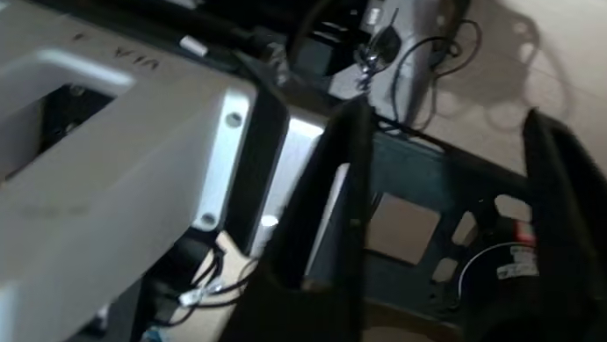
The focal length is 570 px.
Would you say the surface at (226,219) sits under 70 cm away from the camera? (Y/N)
Y
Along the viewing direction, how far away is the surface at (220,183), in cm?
The surface at (220,183) sits about 45.4 cm away.
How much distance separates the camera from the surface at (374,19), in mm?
About 996 mm from the camera.
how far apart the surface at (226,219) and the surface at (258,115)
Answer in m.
I get 0.097 m.
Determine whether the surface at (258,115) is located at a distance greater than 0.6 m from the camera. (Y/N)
N
